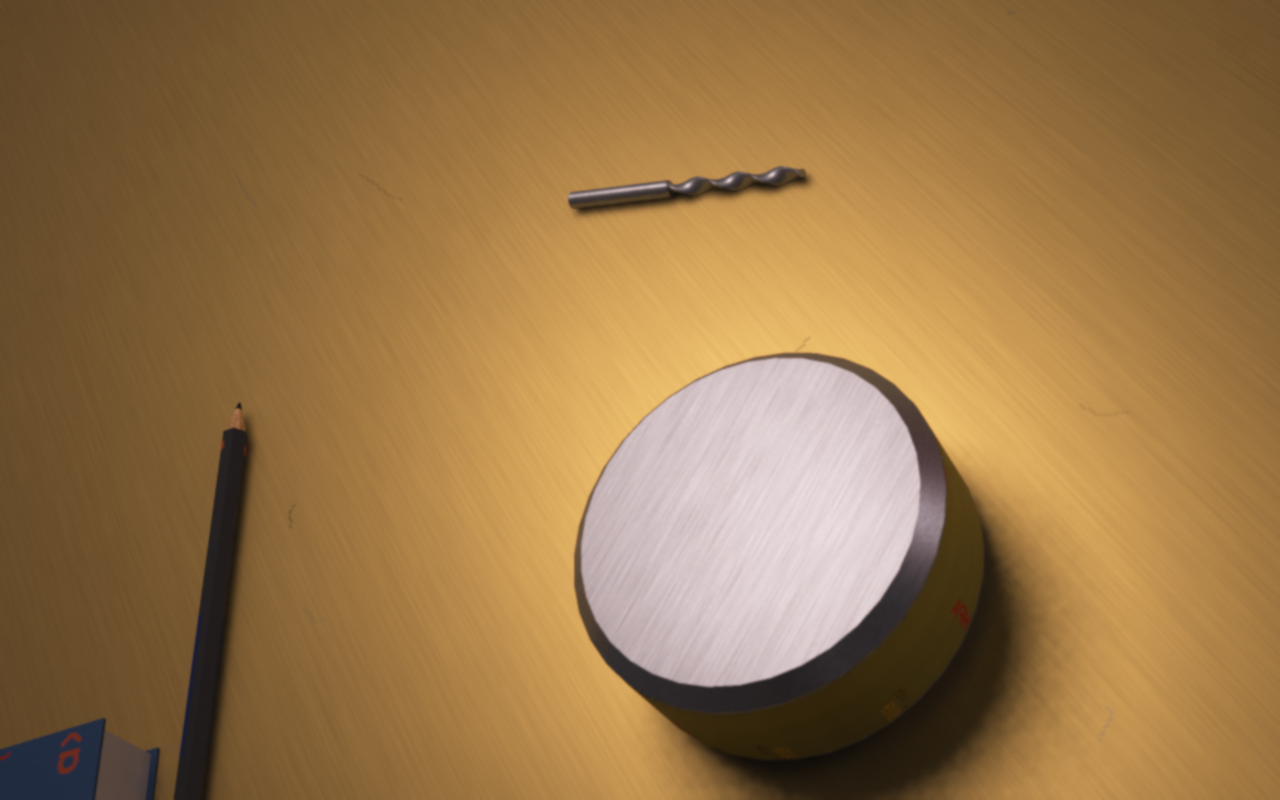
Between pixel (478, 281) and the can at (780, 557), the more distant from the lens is pixel (478, 281).
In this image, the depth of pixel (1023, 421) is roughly 37.6 cm.
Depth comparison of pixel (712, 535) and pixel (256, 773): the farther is pixel (256, 773).
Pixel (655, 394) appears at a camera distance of 42.9 cm.
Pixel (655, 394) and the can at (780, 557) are 9.5 cm apart.
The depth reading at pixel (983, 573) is 35.6 cm.
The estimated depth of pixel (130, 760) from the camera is 43.3 cm.
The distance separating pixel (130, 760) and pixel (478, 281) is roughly 15.9 cm.
